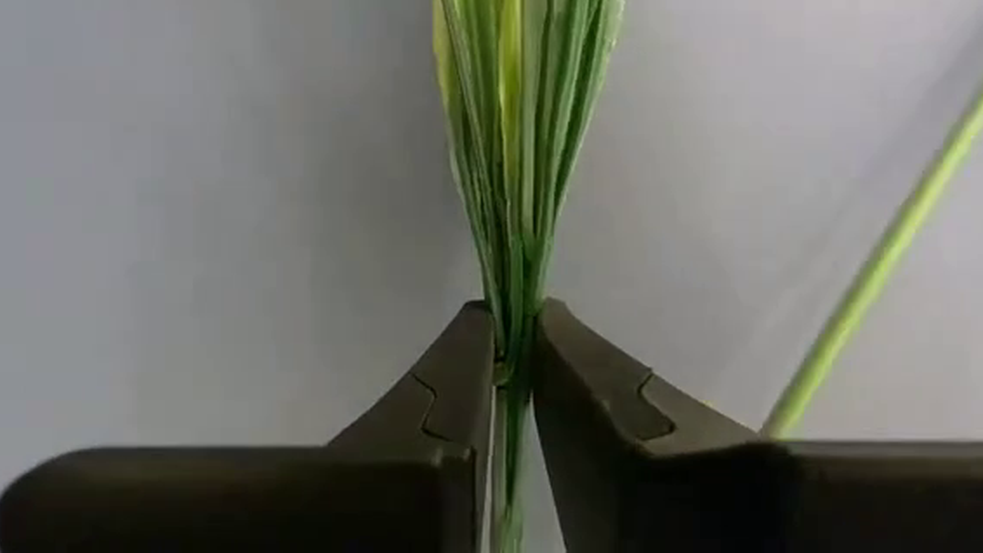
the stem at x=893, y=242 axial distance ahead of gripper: 1.3 inches
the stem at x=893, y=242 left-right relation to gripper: right
